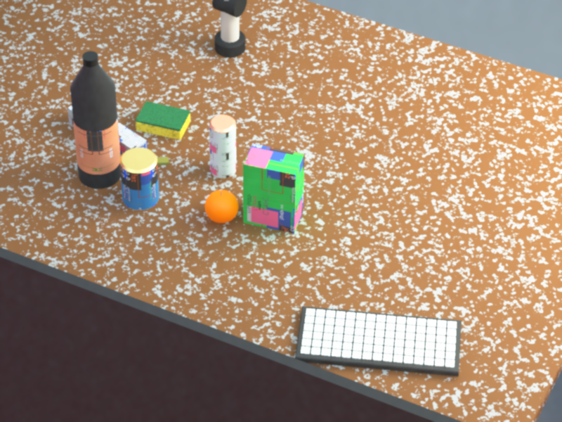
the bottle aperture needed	0.3 ft
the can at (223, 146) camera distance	11.6 ft
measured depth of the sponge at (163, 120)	12.0 ft
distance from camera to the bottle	11.3 ft
